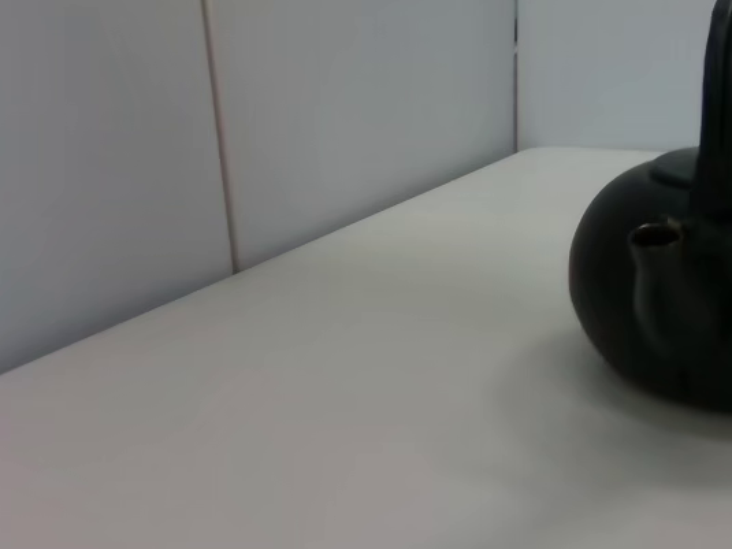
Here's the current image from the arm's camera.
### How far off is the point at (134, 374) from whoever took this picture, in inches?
Estimated at 15.7 inches.

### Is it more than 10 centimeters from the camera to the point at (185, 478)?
Yep

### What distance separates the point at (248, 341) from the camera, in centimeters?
Around 42.5 centimeters.

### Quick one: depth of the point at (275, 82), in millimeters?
Roughly 537 millimeters.

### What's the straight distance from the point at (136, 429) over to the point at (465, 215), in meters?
The distance is about 0.338 meters.

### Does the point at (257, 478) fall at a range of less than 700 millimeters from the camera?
Yep

